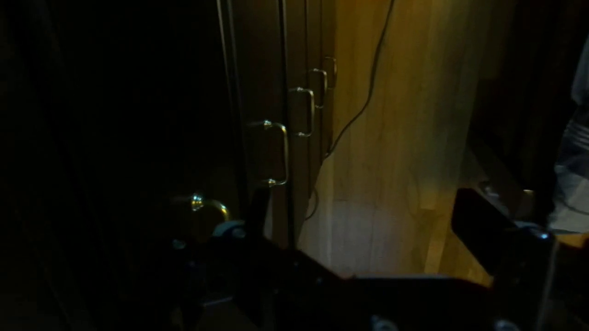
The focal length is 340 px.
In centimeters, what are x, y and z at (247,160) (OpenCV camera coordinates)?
(-6.4, -0.8, 43.5)

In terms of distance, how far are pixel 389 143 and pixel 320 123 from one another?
474 mm

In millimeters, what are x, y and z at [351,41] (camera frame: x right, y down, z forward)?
(202, -462, 1241)

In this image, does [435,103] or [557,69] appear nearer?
[557,69]

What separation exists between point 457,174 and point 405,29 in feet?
2.02

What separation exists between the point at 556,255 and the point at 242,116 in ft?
1.12

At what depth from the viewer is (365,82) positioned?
1.29 metres

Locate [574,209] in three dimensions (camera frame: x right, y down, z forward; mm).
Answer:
(613, 94, 746)

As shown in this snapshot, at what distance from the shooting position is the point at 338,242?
1.68 metres

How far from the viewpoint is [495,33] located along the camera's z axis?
112.5 centimetres

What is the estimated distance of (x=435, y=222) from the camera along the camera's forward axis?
1.50 metres

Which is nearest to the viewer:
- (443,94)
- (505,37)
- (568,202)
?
(568,202)

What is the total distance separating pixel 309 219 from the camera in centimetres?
165.5

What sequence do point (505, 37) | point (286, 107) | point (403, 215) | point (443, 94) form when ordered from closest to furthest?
point (286, 107)
point (505, 37)
point (443, 94)
point (403, 215)

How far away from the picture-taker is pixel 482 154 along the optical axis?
112.4cm

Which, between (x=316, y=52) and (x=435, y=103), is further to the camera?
(x=435, y=103)

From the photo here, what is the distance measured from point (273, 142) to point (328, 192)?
3.430 ft

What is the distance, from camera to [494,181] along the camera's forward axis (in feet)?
3.29

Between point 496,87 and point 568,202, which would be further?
point 496,87

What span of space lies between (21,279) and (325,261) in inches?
65.54

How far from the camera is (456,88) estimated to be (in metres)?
1.23

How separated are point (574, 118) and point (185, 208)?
78.4cm

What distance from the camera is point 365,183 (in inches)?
58.67
